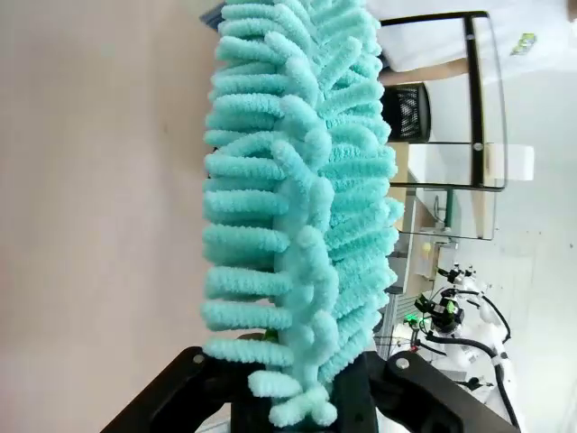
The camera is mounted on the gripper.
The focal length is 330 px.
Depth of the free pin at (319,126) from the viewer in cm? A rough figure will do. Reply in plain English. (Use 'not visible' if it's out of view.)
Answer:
not visible
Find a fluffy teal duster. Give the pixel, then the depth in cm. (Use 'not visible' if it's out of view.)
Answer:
(297,199), 9 cm
